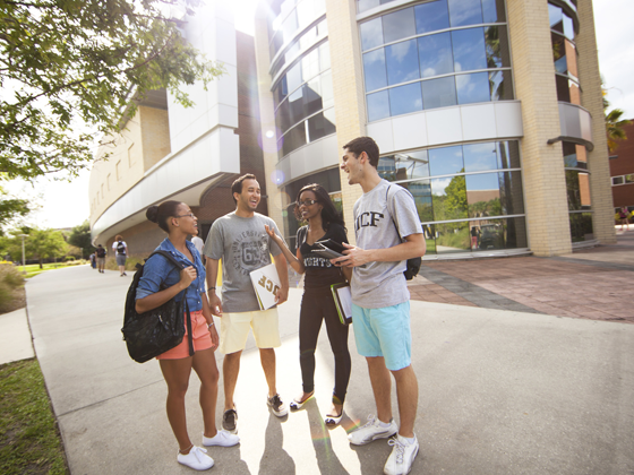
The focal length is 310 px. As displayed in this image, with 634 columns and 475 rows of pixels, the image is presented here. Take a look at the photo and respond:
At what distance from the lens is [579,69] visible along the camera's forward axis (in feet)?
45.8

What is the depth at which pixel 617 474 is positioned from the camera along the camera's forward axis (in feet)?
5.81

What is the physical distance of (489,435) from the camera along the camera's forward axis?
6.95ft

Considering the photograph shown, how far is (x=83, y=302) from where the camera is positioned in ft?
24.7

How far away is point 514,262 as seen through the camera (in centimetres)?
946

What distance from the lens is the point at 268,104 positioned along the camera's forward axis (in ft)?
52.0

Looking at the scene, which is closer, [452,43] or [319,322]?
[319,322]

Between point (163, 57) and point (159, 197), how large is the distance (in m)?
11.3

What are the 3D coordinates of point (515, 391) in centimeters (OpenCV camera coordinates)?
(156, 123, 263)

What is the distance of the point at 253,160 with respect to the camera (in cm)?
1733

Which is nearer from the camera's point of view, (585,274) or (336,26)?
(585,274)

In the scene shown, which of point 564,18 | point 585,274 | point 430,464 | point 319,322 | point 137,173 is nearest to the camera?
point 430,464

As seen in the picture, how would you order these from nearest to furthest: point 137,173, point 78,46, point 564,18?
point 78,46 < point 564,18 < point 137,173

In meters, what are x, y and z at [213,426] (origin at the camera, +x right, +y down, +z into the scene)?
(-0.72, 1.30, 2.09)

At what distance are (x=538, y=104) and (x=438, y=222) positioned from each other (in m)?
4.70

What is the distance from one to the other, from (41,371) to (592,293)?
7913 mm

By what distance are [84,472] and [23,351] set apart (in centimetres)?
360

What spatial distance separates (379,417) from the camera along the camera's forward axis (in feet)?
7.07

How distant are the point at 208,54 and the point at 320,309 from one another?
11780 millimetres

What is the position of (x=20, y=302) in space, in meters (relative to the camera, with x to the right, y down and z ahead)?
(-8.63, 1.90, 8.44)

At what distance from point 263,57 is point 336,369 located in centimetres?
1748

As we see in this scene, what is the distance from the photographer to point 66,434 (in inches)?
87.6

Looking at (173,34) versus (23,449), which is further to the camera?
(173,34)
